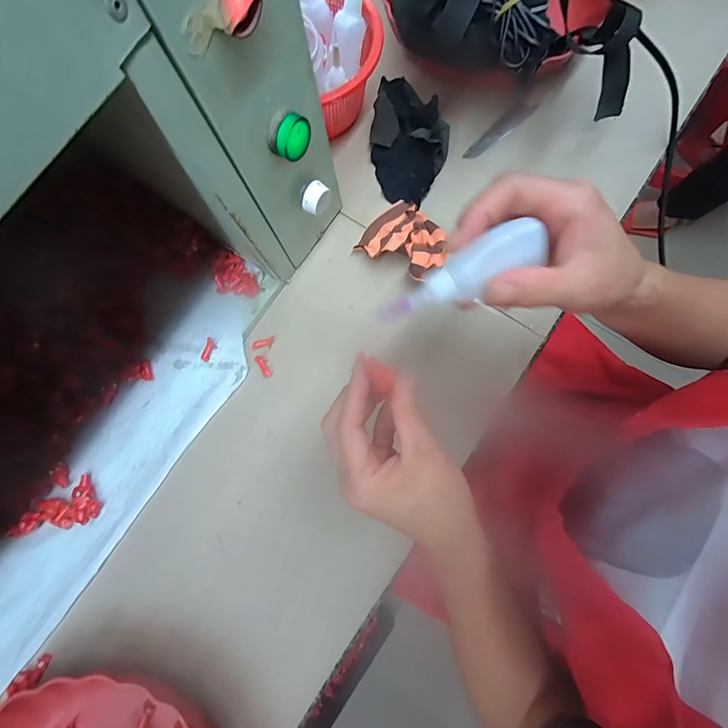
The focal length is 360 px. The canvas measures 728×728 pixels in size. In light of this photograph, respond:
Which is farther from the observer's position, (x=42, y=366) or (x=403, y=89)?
(x=403, y=89)

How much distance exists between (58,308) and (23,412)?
0.323ft

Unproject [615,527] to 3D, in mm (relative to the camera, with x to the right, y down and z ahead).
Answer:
(152, 99, 217)

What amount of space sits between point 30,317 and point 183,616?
0.299 meters

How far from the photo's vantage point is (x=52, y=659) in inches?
12.38

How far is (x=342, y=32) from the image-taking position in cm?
35.0

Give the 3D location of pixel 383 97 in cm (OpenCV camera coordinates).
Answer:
(1.9, -26.9, 36.4)

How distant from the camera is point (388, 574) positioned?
12.79 inches

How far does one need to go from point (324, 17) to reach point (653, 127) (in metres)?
0.352

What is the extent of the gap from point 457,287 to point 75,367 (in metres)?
0.348

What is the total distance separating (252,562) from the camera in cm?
32.6

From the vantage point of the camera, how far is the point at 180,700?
0.917 feet

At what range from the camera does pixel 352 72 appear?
38.2cm

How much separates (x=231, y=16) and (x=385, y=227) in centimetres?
22.4

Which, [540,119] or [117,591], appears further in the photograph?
[540,119]

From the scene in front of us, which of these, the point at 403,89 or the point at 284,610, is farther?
the point at 403,89

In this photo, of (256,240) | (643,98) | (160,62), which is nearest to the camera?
(160,62)

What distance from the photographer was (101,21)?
13.3 centimetres

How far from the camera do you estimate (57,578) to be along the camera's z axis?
12.52 inches

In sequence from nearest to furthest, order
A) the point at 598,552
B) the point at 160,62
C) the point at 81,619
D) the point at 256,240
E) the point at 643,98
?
the point at 160,62, the point at 598,552, the point at 256,240, the point at 81,619, the point at 643,98

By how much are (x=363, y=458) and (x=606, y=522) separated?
6.08 inches

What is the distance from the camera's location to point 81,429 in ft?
1.085

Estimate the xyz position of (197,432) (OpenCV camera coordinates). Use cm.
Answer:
(-16.0, 6.6, 34.6)
